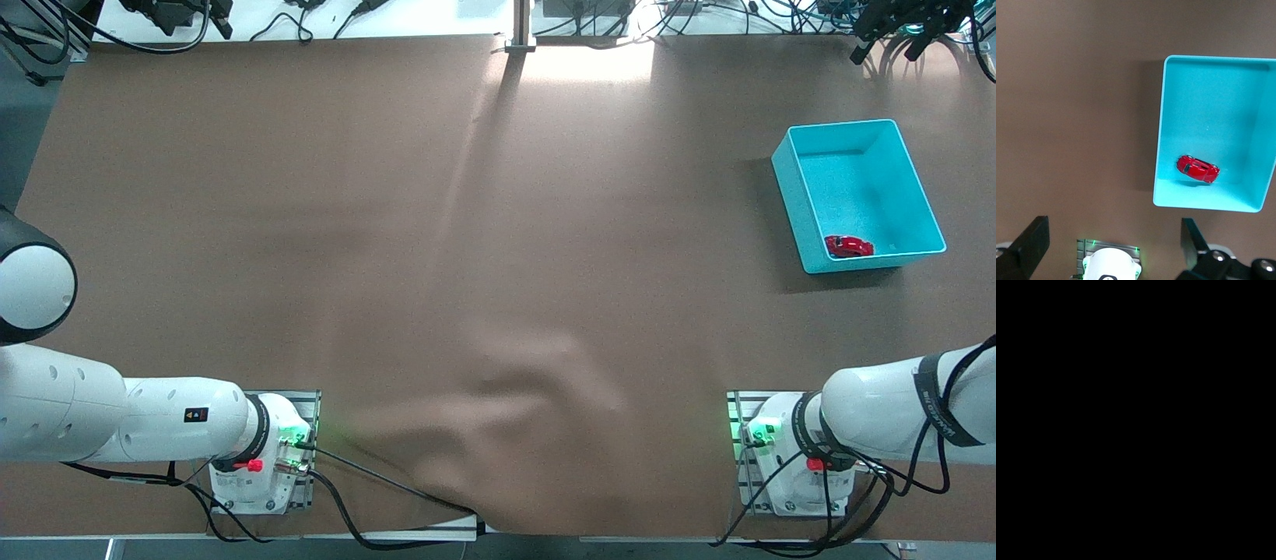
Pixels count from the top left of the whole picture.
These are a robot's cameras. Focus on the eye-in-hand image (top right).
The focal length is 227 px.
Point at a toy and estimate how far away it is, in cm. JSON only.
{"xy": [1197, 169], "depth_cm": 50.3}
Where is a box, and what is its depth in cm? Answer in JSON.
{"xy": [1217, 105], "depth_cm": 48.6}
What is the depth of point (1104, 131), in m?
0.514
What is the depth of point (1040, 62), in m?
0.466
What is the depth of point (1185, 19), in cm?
42.7
